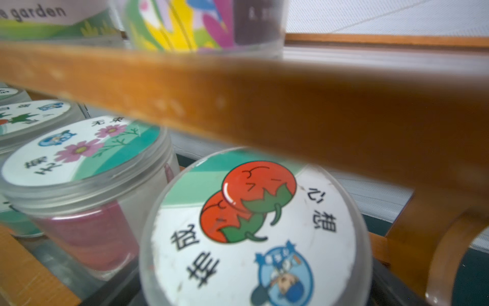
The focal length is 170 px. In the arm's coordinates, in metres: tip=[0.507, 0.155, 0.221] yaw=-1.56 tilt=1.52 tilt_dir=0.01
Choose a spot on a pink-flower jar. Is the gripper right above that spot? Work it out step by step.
Pink-flower jar: pixel (89, 187)
Where the gripper would land: (251, 246)
Gap right in the image ~ -0.085 m
Gap up in the image ~ 0.009 m
Image right, in the arm's axes = (cos(yaw), sin(yaw)) = (cos(-1.56), sin(-1.56)) = (0.011, -1.000)
Image up, in the arm's axes = (-sin(yaw), cos(yaw)) = (1.000, 0.011)
Move = gap right * image right + gap up * image up = -0.085 * (0.011, -1.000) + 0.009 * (1.000, 0.011) = (0.008, 0.085) m
New position = tip + move = (0.507, 0.155) + (0.008, 0.085) = (0.515, 0.240) m
Length of the move = sqrt(0.008**2 + 0.085**2) = 0.085 m
Lined up (within 0.02 m)? 0.085 >= 0.02, so no
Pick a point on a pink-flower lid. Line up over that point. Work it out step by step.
Pink-flower lid: pixel (94, 144)
Where the gripper would land: (251, 246)
Gap right in the image ~ -0.098 m
Gap up in the image ~ 0.034 m
Image right, in the arm's axes = (cos(yaw), sin(yaw)) = (cos(-1.56), sin(-1.56)) = (0.011, -1.000)
Image up, in the arm's axes = (-sin(yaw), cos(yaw)) = (1.000, 0.011)
Move = gap right * image right + gap up * image up = -0.098 * (0.011, -1.000) + 0.034 * (1.000, 0.011) = (0.033, 0.098) m
New position = tip + move = (0.507, 0.155) + (0.033, 0.098) = (0.540, 0.253) m
Length of the move = sqrt(0.033**2 + 0.098**2) = 0.103 m
Lined up to begin with (within 0.02 m)? 0.103 >= 0.02, so no
